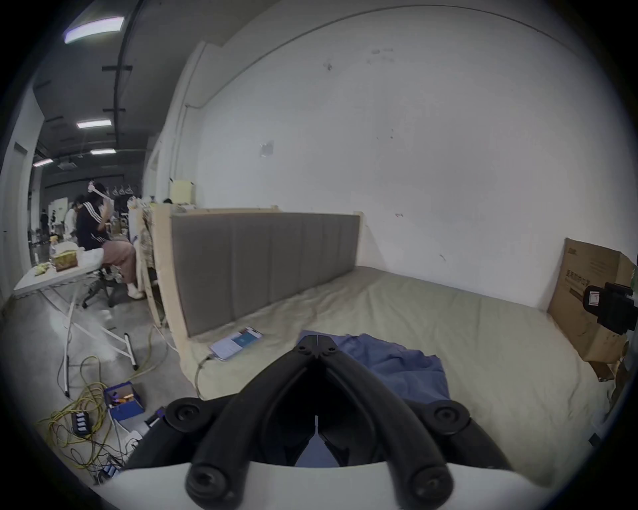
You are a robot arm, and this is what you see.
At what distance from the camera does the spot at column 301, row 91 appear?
138 cm
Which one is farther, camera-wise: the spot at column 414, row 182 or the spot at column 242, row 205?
the spot at column 242, row 205
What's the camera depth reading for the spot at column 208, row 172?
249 cm
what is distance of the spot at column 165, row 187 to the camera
270 cm
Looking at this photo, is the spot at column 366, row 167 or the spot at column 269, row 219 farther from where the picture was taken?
the spot at column 366, row 167
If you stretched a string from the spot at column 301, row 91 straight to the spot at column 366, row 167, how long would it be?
111 cm
